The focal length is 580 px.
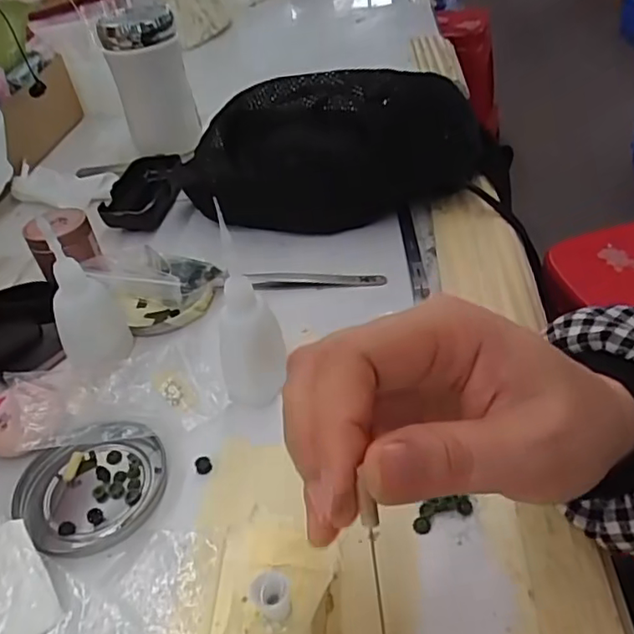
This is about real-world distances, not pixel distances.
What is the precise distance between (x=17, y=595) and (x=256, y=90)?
39.8cm

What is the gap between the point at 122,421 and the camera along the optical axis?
339 millimetres

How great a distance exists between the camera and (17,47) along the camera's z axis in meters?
0.61

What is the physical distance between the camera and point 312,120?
456mm

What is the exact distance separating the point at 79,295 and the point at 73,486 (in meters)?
0.11

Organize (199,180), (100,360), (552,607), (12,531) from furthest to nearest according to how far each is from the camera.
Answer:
(199,180)
(100,360)
(12,531)
(552,607)

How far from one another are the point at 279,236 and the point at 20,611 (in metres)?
0.33

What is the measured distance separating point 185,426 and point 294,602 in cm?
14.0

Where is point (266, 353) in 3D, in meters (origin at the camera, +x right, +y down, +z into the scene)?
(-0.029, 0.021, 0.333)

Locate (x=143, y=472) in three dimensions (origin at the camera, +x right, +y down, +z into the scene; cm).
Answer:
(-9.6, 8.6, 32.0)

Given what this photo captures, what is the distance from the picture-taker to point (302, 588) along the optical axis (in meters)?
0.23

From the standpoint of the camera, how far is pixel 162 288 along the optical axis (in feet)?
1.17

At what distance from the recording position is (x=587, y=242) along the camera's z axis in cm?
94.2

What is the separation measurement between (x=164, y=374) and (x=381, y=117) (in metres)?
0.26

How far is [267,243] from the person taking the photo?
496 mm

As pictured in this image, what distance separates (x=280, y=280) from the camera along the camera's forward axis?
43.0cm

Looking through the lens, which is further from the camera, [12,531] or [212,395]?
[212,395]

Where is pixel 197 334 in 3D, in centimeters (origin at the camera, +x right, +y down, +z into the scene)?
(-7.9, 1.1, 38.4)

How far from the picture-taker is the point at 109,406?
1.132ft

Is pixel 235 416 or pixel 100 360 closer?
pixel 235 416

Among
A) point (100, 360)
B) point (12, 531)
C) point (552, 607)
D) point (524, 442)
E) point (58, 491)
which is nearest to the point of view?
point (524, 442)

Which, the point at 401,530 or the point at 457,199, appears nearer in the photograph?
the point at 401,530

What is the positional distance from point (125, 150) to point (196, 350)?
417mm
